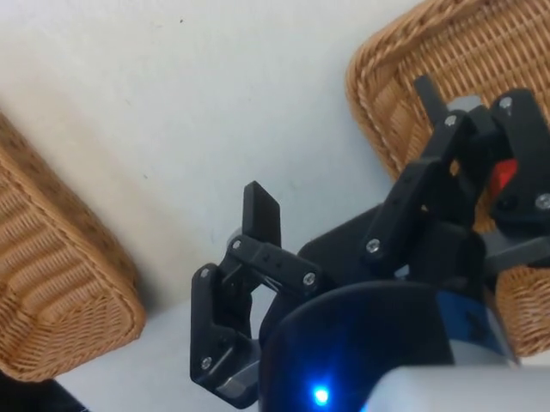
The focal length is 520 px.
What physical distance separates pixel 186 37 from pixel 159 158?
111mm

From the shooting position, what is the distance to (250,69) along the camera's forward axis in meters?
0.42

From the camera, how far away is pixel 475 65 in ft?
1.24

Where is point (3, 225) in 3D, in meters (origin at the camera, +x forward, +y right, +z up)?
(0.520, -0.270, -0.010)

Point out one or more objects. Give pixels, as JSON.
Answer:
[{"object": "cube", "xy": [502, 176]}]

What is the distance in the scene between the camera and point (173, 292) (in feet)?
1.80

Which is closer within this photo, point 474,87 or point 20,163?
point 474,87

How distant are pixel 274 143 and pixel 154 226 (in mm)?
150

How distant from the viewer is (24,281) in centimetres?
55.4

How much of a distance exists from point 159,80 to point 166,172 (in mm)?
85

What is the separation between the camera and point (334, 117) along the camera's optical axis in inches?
16.79

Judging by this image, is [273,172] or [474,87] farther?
[273,172]

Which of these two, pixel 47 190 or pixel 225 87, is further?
pixel 47 190

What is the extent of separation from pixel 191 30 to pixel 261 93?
0.07 metres

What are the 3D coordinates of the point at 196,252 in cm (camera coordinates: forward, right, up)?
(51.7, -8.0, -3.7)

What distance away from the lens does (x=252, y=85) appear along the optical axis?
1.386ft

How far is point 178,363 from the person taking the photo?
0.60 meters

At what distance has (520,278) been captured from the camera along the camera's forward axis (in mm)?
466
